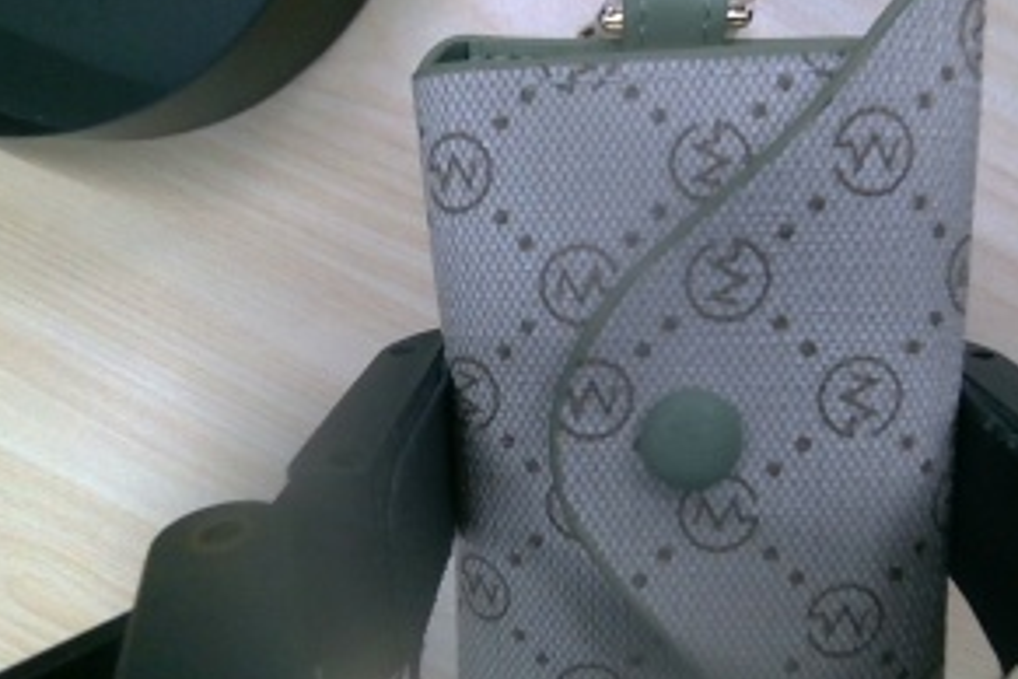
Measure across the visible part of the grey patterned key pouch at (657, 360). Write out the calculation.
Real size: about 5.3 cm
Endpoints: (449, 360), (960, 360)
Apparent size = 960 - 449 = 511 px
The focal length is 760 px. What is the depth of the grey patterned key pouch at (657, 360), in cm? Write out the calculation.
Distance from the camera = focal length * real size / apparent size = 760 * 5.3 / 511 = 7.9 cm
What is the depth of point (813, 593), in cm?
8.0
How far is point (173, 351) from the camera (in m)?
0.177
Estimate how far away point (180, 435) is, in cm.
18.1
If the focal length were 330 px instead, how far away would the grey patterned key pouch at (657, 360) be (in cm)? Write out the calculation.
Distance from the camera = focal length * real size / apparent size = 330 * 5.3 / 511 = 3.4 cm
